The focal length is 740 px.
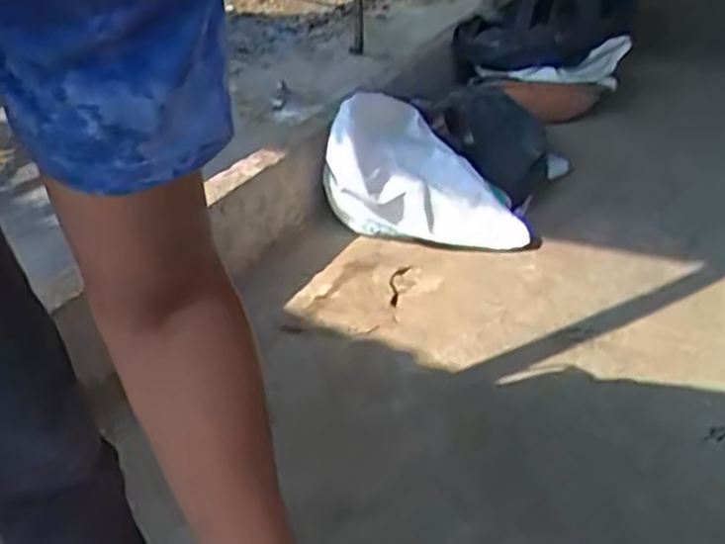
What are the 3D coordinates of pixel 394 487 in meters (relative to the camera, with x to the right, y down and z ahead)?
(0.055, 0.371, 1.276)

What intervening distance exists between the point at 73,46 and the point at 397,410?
1.117 meters

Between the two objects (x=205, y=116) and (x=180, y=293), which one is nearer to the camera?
(x=205, y=116)

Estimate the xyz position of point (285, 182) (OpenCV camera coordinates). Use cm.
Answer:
(-19.7, -22.9, 188.9)

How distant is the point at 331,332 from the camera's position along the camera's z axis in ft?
5.008

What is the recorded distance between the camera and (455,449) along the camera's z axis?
1231 mm

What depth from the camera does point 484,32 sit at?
2.391 metres

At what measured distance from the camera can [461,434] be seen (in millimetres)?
1249

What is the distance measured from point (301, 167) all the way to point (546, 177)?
2.303 ft

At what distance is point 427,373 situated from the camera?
1405 mm

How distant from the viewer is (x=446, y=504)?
118.9cm

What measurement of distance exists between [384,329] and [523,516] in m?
0.533

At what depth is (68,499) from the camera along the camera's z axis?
2.451ft

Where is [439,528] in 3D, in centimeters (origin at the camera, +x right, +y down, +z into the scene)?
(12.4, 41.3, 119.1)

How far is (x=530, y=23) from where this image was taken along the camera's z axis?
103.23 inches

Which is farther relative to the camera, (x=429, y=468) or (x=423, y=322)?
(x=423, y=322)

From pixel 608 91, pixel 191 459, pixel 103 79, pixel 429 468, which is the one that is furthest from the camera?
pixel 608 91

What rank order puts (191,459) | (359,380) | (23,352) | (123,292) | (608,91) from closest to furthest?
1. (123,292)
2. (191,459)
3. (23,352)
4. (359,380)
5. (608,91)

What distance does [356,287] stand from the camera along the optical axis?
1.711m

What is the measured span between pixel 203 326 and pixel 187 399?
0.044m

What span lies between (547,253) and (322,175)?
1.975 ft

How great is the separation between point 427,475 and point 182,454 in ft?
2.820
